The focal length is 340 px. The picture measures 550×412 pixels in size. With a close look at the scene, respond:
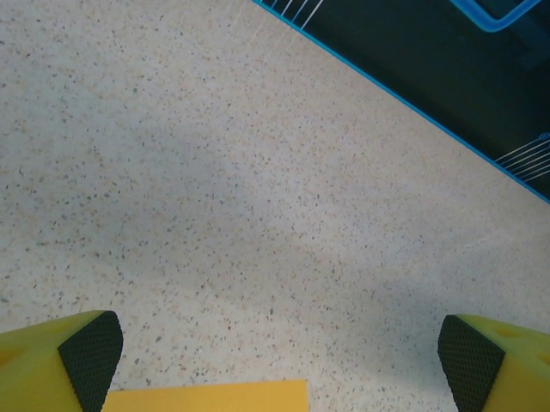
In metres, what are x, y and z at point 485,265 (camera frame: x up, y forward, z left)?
(-0.091, 0.500, -0.318)

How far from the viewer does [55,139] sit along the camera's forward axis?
0.826ft

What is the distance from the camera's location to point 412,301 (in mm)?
383

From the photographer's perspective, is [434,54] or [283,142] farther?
[434,54]

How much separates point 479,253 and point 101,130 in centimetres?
52.9

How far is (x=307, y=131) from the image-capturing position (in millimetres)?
410

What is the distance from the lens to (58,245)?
0.736 feet

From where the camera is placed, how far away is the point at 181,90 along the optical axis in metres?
0.335

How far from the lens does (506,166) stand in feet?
2.348

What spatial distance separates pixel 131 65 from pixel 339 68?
0.318 meters

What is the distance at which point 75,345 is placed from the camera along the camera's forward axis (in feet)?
0.244

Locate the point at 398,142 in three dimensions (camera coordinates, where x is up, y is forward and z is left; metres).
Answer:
(0.096, 0.512, -0.189)

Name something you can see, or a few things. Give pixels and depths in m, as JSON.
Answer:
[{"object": "sheet", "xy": [206, 398], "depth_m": 0.233}]

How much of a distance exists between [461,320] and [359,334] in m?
0.264

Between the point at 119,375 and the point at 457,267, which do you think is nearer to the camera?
the point at 119,375

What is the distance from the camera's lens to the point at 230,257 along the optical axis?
28.8 centimetres

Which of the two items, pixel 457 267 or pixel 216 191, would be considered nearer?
pixel 216 191

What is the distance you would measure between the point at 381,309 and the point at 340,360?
0.264ft
